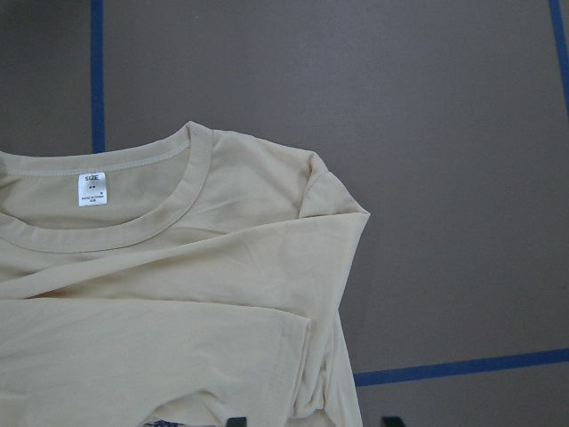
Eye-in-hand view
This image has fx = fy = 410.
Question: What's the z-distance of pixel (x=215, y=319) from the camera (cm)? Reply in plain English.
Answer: 31.5 centimeters or so.

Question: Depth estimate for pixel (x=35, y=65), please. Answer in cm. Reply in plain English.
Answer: Around 33.7 centimeters.

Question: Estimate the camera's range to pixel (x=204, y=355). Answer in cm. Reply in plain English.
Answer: Depth: 31.1 centimeters.

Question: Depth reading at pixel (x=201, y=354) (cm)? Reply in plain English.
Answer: The depth is 31.1 centimeters.

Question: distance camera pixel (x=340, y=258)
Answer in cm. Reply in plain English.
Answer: Its depth is about 32.5 centimeters.

